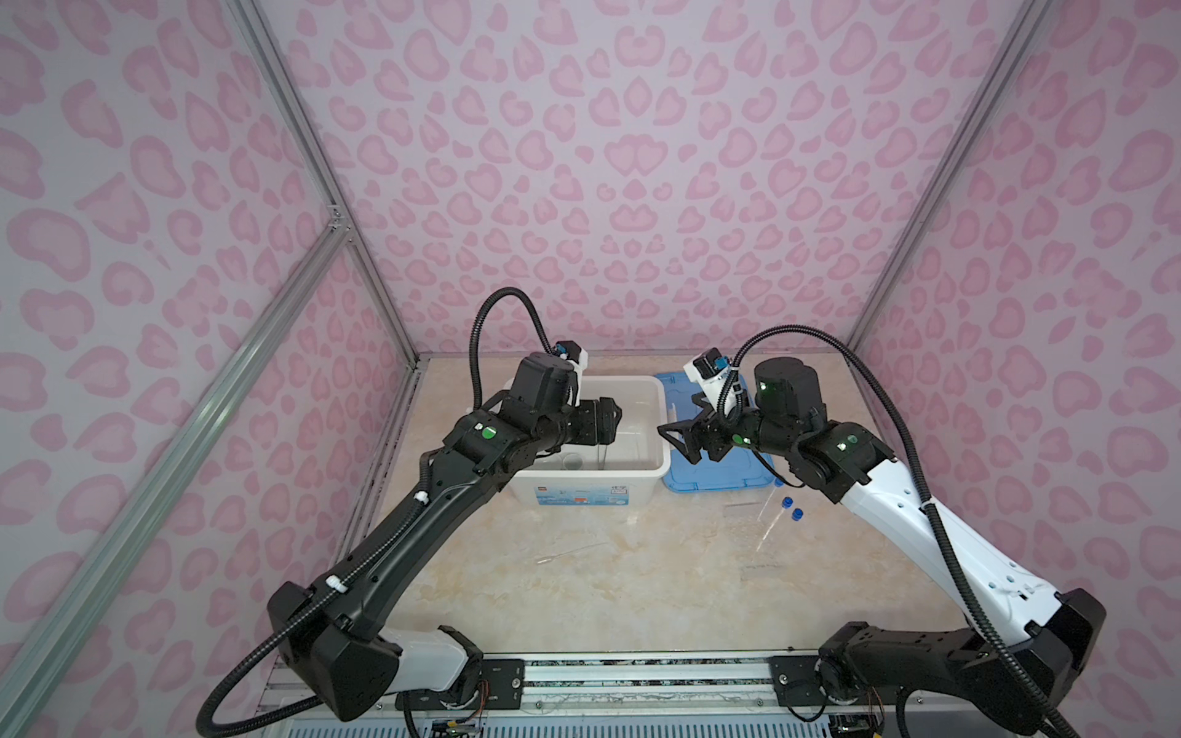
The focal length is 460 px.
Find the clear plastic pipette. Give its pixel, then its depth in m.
(543, 560), 0.880 m
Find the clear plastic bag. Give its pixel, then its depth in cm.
(753, 566), 84.3 cm
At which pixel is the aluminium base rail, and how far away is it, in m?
(716, 693), 0.744 m
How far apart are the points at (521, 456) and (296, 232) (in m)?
0.672
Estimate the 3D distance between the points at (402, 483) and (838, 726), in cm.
91.9
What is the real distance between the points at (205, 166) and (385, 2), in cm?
36.9
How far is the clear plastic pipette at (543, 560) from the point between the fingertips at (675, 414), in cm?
40.0
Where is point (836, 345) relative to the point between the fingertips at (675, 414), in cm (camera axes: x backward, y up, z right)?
16.3, 9.0, 17.0
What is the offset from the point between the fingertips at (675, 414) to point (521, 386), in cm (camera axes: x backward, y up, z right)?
18.4, 4.1, -20.8
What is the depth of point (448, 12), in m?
0.724
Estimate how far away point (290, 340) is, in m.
0.832
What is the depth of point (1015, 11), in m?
0.719
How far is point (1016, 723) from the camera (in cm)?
41.8
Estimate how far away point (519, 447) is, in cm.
50.2
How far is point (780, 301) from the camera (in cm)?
115.1
